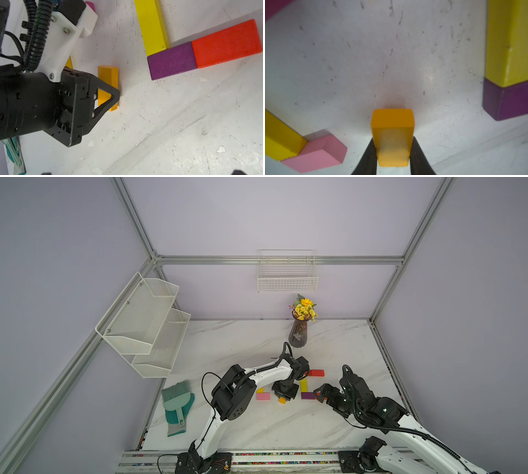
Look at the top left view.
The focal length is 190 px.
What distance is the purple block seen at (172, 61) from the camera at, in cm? 21.6 centimeters.
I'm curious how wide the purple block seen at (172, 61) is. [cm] 2.9 centimeters.
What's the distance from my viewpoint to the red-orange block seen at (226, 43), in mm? 184 millimeters.
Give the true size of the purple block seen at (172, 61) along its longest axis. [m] 0.058 meters.
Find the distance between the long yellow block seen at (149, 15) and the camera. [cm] 23.0 centimeters.
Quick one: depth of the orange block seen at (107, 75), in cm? 28.0 centimeters.
